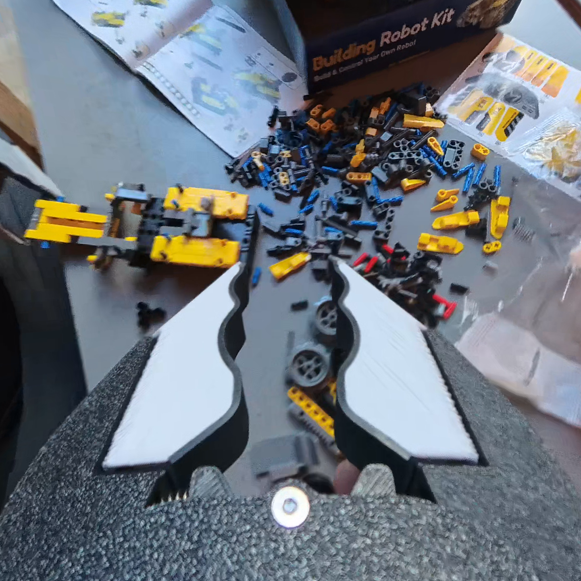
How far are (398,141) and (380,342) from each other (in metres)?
0.288

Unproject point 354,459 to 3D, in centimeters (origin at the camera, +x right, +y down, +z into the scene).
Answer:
(1.5, 3.9, 7.4)

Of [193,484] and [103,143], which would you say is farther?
[103,143]

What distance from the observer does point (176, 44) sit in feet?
1.213

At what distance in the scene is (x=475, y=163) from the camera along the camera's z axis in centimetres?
31.1

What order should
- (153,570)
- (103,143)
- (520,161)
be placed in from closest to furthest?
(153,570)
(520,161)
(103,143)

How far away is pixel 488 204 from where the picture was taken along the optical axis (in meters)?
0.298

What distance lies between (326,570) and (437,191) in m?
0.325

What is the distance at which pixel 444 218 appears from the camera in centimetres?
29.5

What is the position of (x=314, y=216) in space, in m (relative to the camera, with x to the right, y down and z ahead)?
(0.024, -0.069, 0.308)

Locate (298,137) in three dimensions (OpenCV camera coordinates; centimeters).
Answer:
(1.0, -15.4, 33.3)

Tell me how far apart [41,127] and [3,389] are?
30.0 centimetres

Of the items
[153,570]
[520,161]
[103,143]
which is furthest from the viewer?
[103,143]

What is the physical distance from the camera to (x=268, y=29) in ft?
1.251

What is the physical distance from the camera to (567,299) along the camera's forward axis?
26.5cm

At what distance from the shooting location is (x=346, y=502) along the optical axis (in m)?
0.051

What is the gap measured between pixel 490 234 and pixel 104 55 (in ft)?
1.547

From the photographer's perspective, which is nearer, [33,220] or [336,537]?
[336,537]

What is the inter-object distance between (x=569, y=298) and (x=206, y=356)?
31.0 cm

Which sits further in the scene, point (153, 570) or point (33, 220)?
point (33, 220)

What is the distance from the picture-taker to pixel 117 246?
29.4 cm

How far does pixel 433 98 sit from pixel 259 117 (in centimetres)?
17.9

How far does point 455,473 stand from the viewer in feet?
0.194
